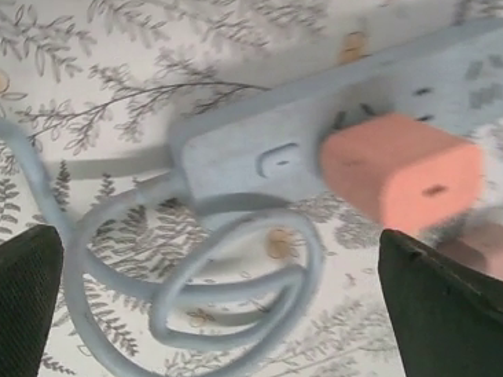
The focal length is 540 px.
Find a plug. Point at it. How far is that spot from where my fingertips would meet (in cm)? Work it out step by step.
Where the fingertips would meet: at (217, 238), depth ≈ 14.9 cm
Plug: at (406, 172), depth ≈ 18.0 cm
Ahead = object depth - fingertip depth = 18.0 - 14.9 = 3.1 cm
Right of the fingertips ≈ 6.3 cm
Down from the fingertips ≈ -1.8 cm
Straight-line distance = √(ahead² + right² + down²) = √(3.1² + 6.3² + (-1.8)²) = 7.2 cm
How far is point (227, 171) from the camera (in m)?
0.209
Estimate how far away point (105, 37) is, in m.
0.204
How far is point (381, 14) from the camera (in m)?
0.243
